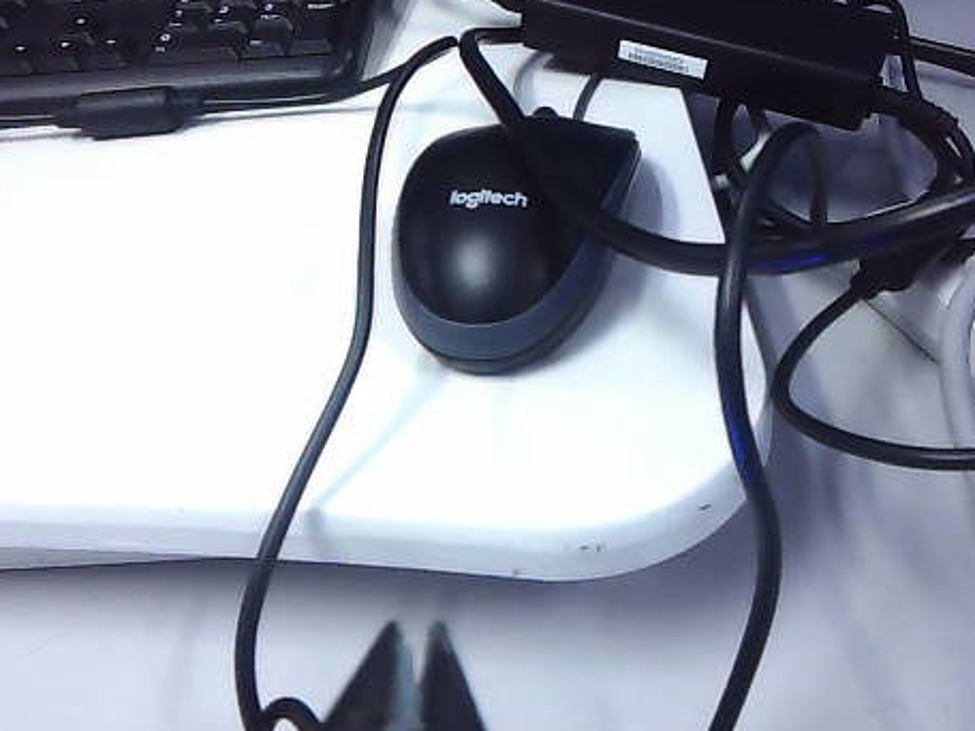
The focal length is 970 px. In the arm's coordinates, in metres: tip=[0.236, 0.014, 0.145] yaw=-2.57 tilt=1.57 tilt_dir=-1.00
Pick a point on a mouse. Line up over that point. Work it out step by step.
Mouse: pixel (503, 246)
Going straight down, the gripper lands: below the image
Offset right in the image ≈ 0.001 m
Offset up in the image ≈ 0.138 m
Image right, in the arm's axes = (cos(yaw), sin(yaw)) = (cos(-2.57), sin(-2.57)) = (-0.841, -0.541)
Image up, in the arm's axes = (-sin(yaw), cos(yaw)) = (0.541, -0.841)
Move = offset right * image right + offset up * image up = 0.001 * (-0.841, -0.541) + 0.138 * (0.541, -0.841) = (0.074, -0.117) m
Goal = tip + move = (0.236, 0.014) + (0.074, -0.117) = (0.310, -0.103) m
Distance to move = sqrt(0.074^2 + (-0.117)^2) = 0.138 m
Lined up to begin with (within 0.02 m)? 0.138 >= 0.02, so no
